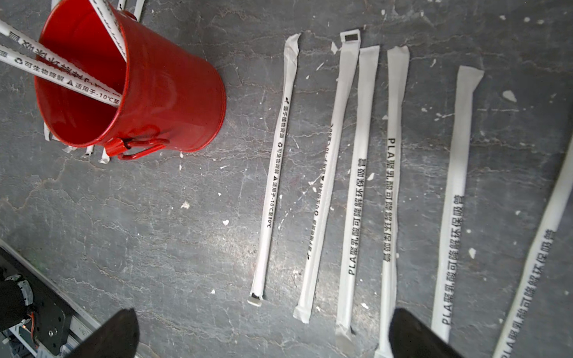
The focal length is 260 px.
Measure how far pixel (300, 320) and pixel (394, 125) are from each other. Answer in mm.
Around 179 millimetres
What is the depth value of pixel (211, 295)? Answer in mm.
Around 274 millimetres
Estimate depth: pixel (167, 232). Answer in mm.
Around 287 millimetres
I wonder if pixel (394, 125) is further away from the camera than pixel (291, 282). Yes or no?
No
